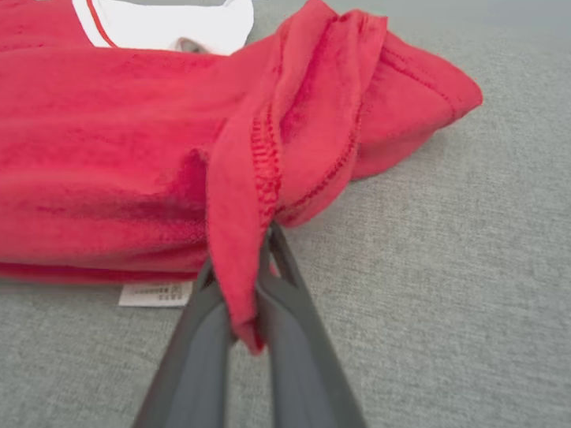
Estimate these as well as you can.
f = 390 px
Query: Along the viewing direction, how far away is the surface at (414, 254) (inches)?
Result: approx. 6.1 in
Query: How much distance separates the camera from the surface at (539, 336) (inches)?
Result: approx. 5.6 in
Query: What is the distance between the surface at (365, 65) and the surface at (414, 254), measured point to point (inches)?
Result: approx. 3.2 in
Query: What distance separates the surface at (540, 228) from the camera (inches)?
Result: approx. 6.7 in
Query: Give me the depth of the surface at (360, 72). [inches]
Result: approx. 6.6 in
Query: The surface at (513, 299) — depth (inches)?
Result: approx. 5.9 in
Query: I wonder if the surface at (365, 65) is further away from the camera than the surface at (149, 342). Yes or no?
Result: yes
